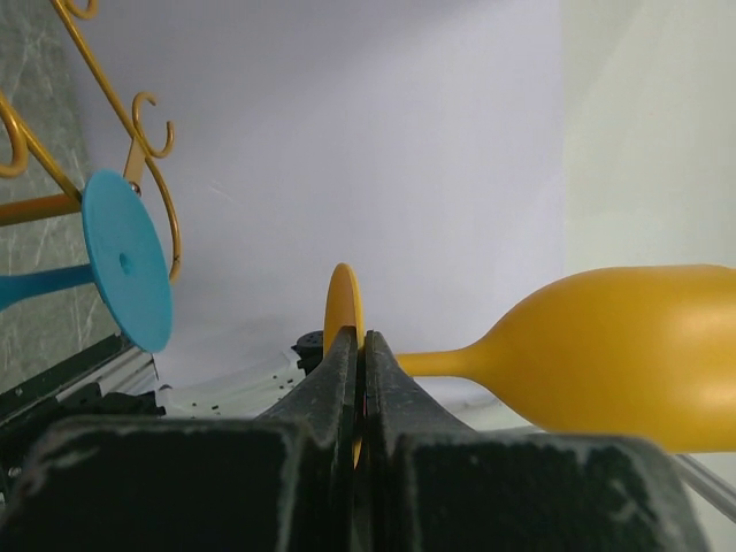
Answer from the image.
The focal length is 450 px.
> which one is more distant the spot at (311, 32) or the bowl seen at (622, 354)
Of the spot at (311, 32) and the bowl seen at (622, 354), the more distant from the viewpoint is the spot at (311, 32).
